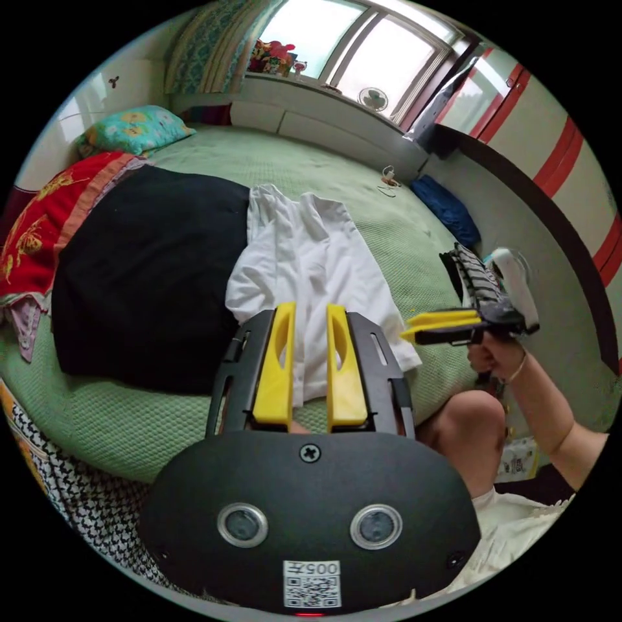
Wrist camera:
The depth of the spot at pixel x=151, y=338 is 163 mm.
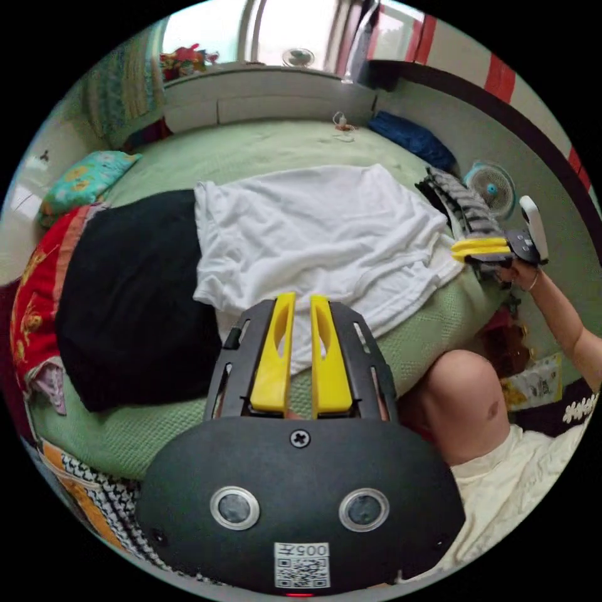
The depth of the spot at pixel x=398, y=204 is 428 mm.
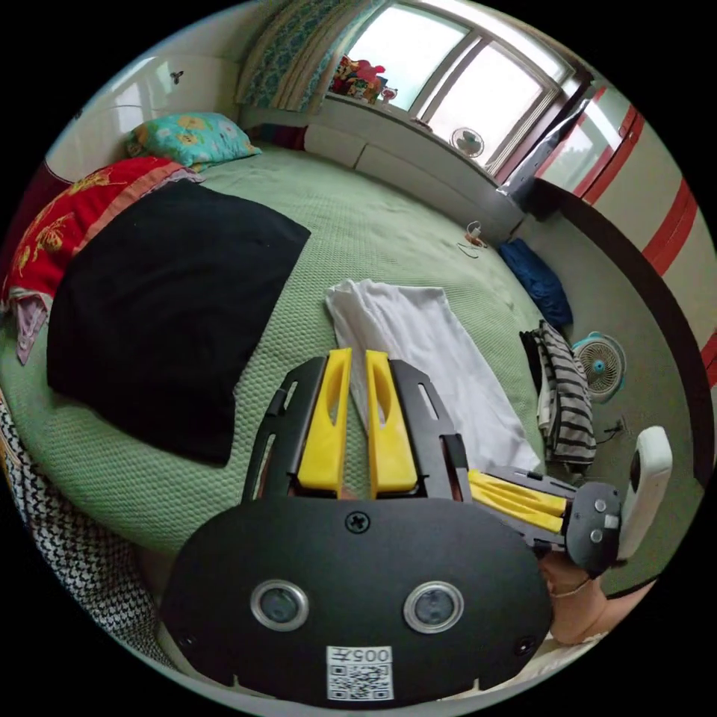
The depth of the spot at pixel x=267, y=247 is 291 mm.
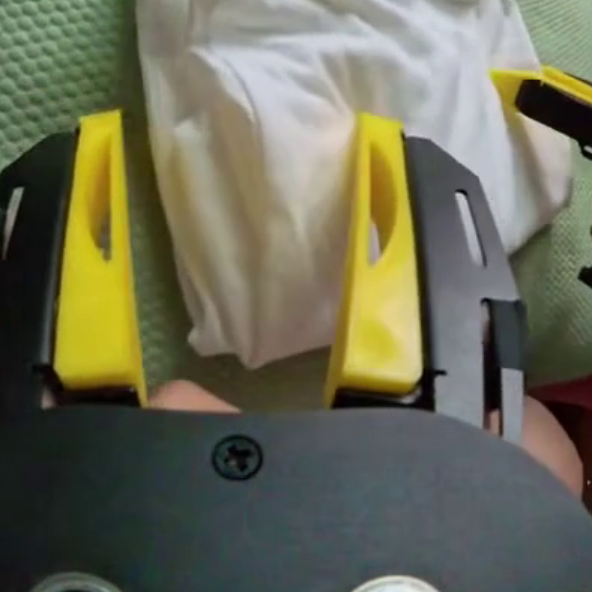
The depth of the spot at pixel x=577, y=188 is 381 mm.
